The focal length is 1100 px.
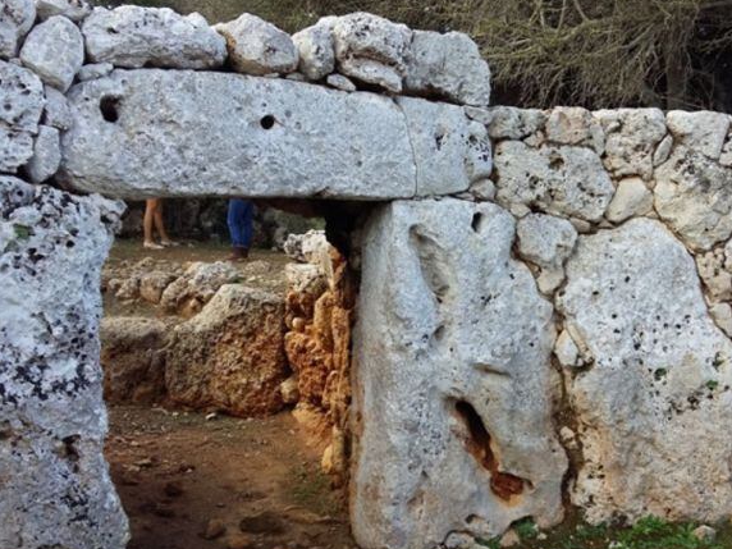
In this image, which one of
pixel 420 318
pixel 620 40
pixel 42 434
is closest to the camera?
pixel 42 434

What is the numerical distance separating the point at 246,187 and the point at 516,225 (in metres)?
1.36

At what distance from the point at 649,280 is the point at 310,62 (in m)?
1.85

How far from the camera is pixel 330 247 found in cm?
616

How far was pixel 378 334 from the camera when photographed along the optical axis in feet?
15.6

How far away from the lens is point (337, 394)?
6053 millimetres

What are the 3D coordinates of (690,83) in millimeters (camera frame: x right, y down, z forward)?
(2593, -1524, 8720)

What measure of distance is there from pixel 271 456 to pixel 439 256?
239cm

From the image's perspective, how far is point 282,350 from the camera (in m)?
7.56

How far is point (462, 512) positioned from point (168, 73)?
2.26 meters

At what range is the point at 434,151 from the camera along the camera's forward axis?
15.8 ft

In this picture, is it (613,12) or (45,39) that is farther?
(613,12)

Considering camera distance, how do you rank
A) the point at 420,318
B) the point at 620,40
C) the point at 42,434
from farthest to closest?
the point at 620,40, the point at 420,318, the point at 42,434

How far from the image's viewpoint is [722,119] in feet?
16.6

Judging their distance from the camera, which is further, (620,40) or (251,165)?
(620,40)

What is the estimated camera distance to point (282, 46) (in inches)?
173

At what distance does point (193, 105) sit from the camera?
4.20m

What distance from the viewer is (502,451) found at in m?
4.92

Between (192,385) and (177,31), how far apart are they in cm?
380

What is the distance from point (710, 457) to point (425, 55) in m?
2.24

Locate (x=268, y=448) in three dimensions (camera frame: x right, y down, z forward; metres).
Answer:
(-0.61, 1.08, 6.83)

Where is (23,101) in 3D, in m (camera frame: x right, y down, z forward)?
(-1.19, -0.60, 3.91)
